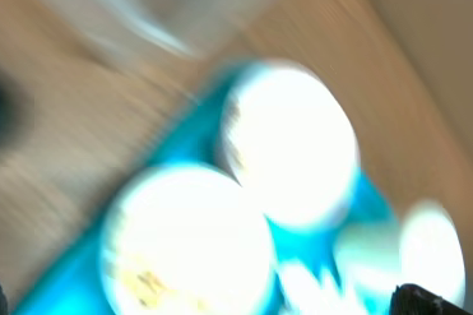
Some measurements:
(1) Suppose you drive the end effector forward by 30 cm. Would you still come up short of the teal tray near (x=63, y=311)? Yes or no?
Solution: no
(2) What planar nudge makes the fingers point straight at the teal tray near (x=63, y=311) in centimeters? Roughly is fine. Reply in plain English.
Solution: For a straight-on approach to the teal tray near (x=63, y=311), shift the end effector 9 cm to the left and 14 cm down.
